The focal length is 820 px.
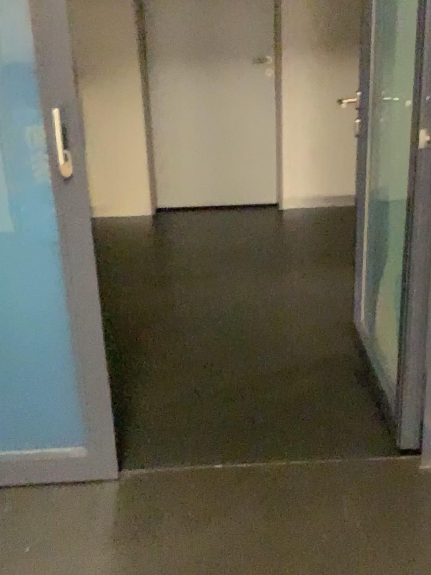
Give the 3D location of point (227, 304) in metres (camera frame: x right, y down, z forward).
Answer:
(0.06, 0.09, 4.11)

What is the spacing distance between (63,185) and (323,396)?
1.37m

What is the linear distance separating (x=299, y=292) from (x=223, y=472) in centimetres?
183

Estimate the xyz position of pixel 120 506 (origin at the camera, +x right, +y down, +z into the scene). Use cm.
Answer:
(-28, 65, 239)

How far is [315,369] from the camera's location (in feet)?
10.9

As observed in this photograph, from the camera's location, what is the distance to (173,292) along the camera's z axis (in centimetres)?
429

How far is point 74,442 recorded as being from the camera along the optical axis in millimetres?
2526

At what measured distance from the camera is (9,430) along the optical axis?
2653 millimetres

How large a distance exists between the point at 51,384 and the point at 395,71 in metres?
1.63

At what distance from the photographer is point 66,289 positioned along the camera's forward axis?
91.5 inches

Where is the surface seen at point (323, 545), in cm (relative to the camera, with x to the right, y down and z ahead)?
(29, 70, 218)

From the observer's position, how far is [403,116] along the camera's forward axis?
2.98 metres

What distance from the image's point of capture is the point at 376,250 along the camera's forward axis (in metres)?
3.17

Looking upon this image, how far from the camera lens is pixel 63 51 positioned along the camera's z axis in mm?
2102

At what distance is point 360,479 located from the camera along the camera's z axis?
97.3 inches
